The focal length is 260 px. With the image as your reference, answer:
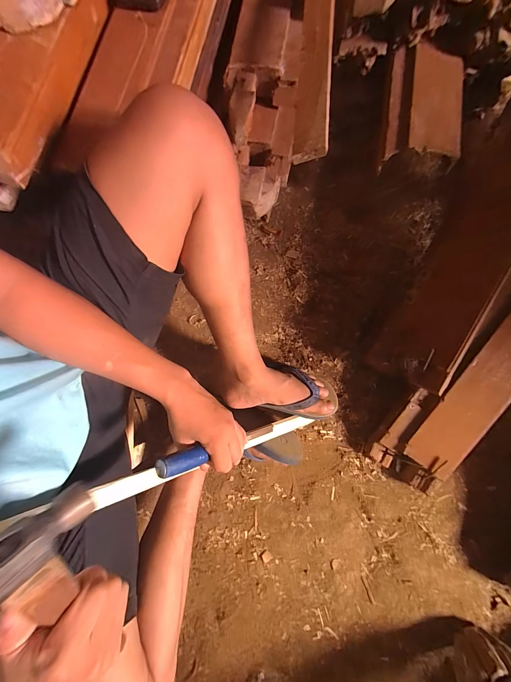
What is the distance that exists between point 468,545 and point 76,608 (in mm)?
676

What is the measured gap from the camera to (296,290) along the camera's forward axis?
637 millimetres

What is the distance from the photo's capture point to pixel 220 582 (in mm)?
517

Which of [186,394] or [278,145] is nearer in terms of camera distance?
[186,394]

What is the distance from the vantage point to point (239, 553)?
1.715 ft

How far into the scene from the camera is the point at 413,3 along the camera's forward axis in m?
0.473

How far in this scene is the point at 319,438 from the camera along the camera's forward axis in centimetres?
56.0

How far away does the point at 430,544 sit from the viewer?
1.699ft

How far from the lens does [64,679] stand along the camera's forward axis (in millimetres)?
187

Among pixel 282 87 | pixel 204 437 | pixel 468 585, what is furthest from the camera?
pixel 468 585

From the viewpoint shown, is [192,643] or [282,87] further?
[192,643]

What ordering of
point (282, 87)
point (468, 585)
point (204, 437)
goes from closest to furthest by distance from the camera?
point (204, 437) → point (282, 87) → point (468, 585)

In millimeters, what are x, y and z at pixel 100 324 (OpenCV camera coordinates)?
(-176, -19, 293)

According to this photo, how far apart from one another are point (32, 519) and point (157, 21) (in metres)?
0.652

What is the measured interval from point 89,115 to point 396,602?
3.170 ft

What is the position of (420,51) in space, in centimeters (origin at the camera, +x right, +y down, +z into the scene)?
(33.8, -59.4, 53.1)

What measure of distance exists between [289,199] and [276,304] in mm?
292

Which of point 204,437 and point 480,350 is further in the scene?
point 480,350

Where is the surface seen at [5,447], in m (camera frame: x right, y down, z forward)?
(-0.230, 0.098, 0.239)

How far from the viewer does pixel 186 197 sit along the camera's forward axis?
11.19 inches

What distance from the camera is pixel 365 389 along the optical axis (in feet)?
1.933

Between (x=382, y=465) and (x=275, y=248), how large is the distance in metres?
0.558

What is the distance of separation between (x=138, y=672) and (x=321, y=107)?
0.749 meters
